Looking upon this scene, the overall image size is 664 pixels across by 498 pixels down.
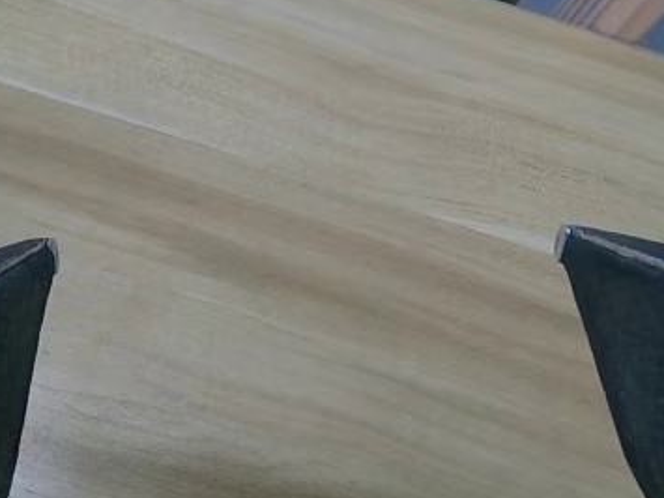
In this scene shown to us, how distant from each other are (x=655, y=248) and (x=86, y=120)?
0.18m

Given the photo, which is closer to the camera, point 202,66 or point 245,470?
point 245,470

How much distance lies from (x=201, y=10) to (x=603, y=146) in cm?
15.8

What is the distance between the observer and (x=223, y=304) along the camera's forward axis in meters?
0.20

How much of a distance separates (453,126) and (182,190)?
0.10 m

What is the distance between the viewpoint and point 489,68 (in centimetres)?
28.6

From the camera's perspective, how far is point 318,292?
21.5 cm

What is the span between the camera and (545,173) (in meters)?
0.27

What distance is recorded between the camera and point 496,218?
0.25 meters

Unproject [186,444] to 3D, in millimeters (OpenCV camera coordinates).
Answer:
(-36, 48, 183)

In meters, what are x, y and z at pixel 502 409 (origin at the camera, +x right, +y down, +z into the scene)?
(0.046, 0.043, 0.211)

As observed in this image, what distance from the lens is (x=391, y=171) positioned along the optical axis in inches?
9.76

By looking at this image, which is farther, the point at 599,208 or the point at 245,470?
the point at 599,208

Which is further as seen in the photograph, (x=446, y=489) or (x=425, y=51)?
(x=425, y=51)

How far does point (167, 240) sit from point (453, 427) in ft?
0.31

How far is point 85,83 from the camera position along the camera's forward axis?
229 mm

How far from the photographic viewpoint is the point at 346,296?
217 millimetres

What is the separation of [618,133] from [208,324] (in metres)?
0.18

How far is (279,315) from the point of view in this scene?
0.21 meters

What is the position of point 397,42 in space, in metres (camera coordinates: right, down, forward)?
(0.025, -0.080, 0.280)

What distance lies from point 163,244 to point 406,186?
0.08 metres
